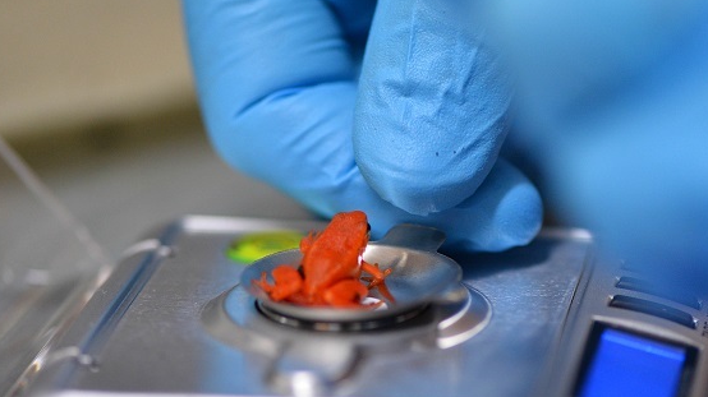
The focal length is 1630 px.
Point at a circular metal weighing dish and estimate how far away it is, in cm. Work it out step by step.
Position in the image: (401, 281)
Edge pixels: (251, 294), (458, 268)
Size in the image = sqrt((458 - 251)^2 + (294 - 268)^2) = 209 px
Actual size: about 2.9 cm
Distance from the camera = focal length * actual size / size in the image = 1630 * 2.9 / 209 = 22.6 cm
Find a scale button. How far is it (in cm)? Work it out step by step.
Position in the image: (652, 309)
Edge pixels: (610, 298), (695, 323)
Size in the image = sqrt((695 - 610)^2 + (323 - 298)^2) = 89 px
Actual size: about 1.2 cm
Distance from the camera = focal length * actual size / size in the image = 1630 * 1.2 / 89 = 22.0 cm
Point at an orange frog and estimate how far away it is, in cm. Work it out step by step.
Position in the image: (330, 268)
Edge pixels: (269, 296), (367, 244)
Size in the image = sqrt((367 - 269)^2 + (296 - 244)^2) = 111 px
Actual size: about 1.5 cm
Distance from the camera = focal length * actual size / size in the image = 1630 * 1.5 / 111 = 22.0 cm
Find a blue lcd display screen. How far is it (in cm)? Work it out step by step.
Position in the image: (633, 377)
Edge pixels: (584, 368), (680, 387)
Size in the image = sqrt((680 - 584)^2 + (387 - 368)^2) = 98 px
Actual size: about 1.2 cm
Distance from the camera = focal length * actual size / size in the image = 1630 * 1.2 / 98 = 20.0 cm
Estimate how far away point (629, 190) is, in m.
0.216
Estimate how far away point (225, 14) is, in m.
0.262
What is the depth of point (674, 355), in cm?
21.3
